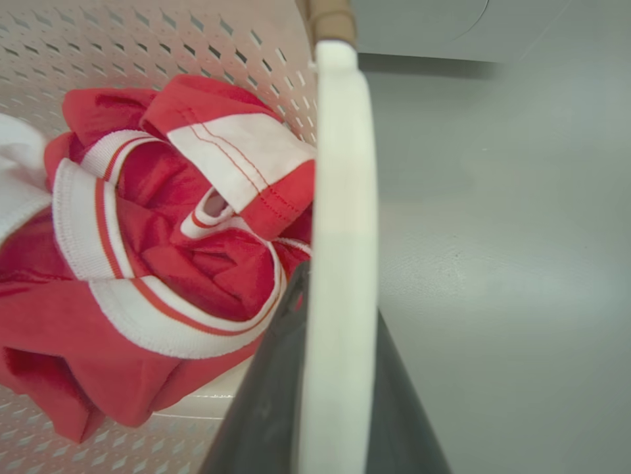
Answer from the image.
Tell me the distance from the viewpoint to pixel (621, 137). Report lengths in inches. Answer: Around 10.0 inches.
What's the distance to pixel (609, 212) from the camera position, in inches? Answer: Pixel (609, 212) sits about 9.4 inches away.
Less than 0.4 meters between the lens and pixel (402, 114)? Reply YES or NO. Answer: YES
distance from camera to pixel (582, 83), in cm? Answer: 26.1 centimeters from the camera.
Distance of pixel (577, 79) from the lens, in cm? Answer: Roughly 26.1 centimeters from the viewpoint.
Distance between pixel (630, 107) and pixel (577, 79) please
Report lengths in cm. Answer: Somewhere around 5.1 centimeters.
